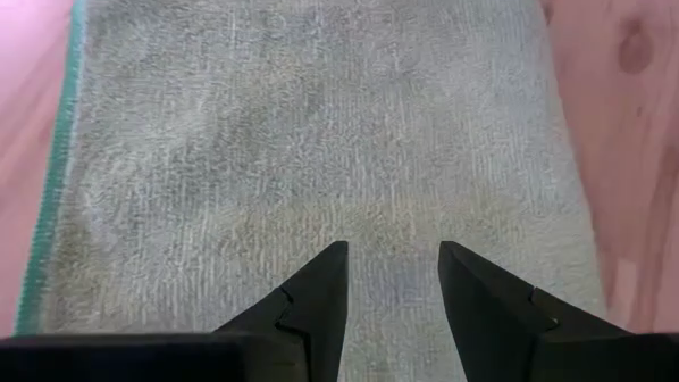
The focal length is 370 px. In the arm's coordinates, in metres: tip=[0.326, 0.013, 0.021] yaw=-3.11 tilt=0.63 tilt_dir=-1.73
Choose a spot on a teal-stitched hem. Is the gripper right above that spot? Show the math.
Teal-stitched hem: pixel (28, 304)
Spot straight below the gripper: (380, 268)
Gap right in the image ≈ -0.121 m
Gap up in the image ≈ -0.012 m
Image right, in the arm's axes = (cos(yaw), sin(yaw)) = (cos(-3.11), sin(-3.11)) = (-1.000, -0.032)
Image up, in the arm's axes = (-sin(yaw), cos(yaw)) = (0.032, -1.000)
Move = gap right × image right + gap up × image up = -0.121 × (-1.000, -0.032) + (-0.012) × (0.032, -1.000) = (0.121, 0.016) m
Target = tip + move = (0.326, 0.013) + (0.121, 0.016) = (0.447, 0.029) m
Length of the move = √(0.121² + 0.016²) = 0.122 m
Lined up (within 0.02 m)? 0.122 ≥ 0.02, so no
